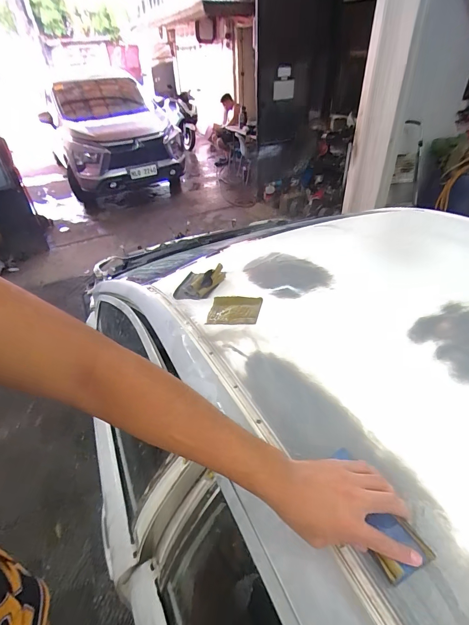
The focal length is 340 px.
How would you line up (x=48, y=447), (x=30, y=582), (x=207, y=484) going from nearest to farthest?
(x=207, y=484), (x=30, y=582), (x=48, y=447)

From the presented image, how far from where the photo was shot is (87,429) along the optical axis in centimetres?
203.7

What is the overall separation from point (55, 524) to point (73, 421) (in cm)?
53.6

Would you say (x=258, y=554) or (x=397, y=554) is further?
(x=258, y=554)

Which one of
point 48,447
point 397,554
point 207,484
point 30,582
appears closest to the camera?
point 397,554

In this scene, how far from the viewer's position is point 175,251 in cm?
154.4

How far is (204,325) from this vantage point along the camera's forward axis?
74.1cm

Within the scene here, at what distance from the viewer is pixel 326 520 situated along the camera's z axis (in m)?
0.357

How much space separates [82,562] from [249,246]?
1675mm

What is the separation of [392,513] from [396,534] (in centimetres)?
2.9

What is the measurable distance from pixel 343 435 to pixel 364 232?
29.25 inches

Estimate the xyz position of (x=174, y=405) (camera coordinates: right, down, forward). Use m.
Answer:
(-0.062, 0.097, 0.348)

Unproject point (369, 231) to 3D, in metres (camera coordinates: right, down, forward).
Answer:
(0.419, -0.251, 1.047)

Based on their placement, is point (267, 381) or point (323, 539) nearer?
point (323, 539)

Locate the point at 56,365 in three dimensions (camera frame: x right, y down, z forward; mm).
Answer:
(-158, 47, 298)

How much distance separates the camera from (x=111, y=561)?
34.72 inches

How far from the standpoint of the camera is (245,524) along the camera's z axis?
1.549 ft

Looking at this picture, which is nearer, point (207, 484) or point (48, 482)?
point (207, 484)

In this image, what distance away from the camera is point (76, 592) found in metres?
1.486

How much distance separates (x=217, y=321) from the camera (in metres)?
0.745

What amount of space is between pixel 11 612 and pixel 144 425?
456mm

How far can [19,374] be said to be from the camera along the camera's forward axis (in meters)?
0.287

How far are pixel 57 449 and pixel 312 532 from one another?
2.052 metres
